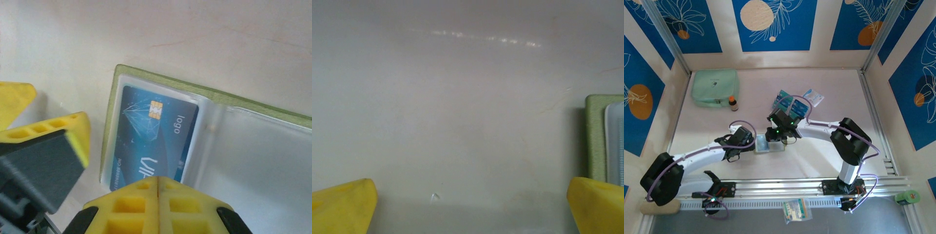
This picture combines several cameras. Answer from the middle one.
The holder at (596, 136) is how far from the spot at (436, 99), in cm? 9.1 cm
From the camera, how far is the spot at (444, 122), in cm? 11.1 cm
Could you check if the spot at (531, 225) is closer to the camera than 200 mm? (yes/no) Yes
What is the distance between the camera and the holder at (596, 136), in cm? 10.4 cm
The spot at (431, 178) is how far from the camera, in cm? 10.9 cm
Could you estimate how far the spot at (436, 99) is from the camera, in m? 0.112 m
